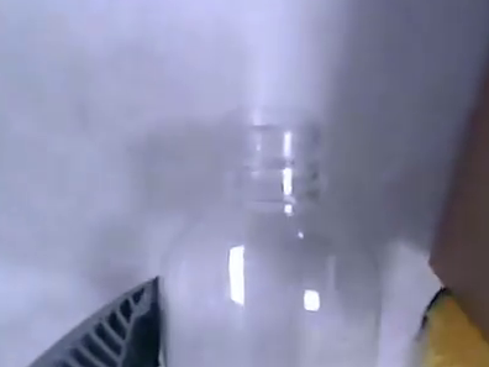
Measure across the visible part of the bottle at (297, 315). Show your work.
True span: about 4.9 cm
Edge pixels: (167, 315), (377, 315)
Span in the image = 377 - 167 = 210 px
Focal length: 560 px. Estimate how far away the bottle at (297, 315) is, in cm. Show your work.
Depth = focal length * true span / span in the image = 560 * 4.9 / 210 = 13.1 cm
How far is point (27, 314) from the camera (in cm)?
13.3
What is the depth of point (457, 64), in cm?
11.4
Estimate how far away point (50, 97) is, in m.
0.115
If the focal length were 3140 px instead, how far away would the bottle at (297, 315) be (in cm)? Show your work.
Depth = focal length * true span / span in the image = 3140 * 4.9 / 210 = 73.3 cm
